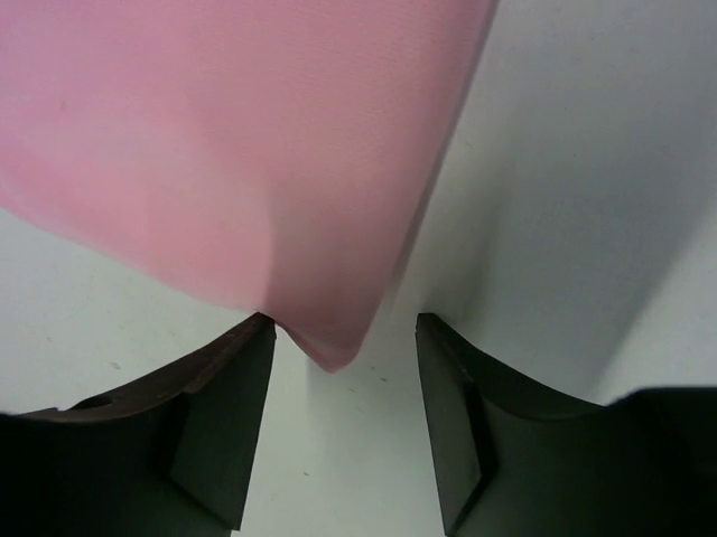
**Point (622, 198) is how far from the camera (cm)? Round it. Say it as you would aloud.**
Ten centimetres.

**Point (448, 274) and point (610, 216): which of them is farther from the lens?**
Point (448, 274).

**What's the distance to point (132, 392) from the camera position (cm)? Round it. Say it as you would aloud.**
Eight centimetres.

**Depth of point (326, 388) from the viewer (cm)? Round it. Say it as you would aloud.**
Nineteen centimetres.

**Tell me: point (203, 171) or point (435, 326), which is nearer the camera?**
Point (435, 326).

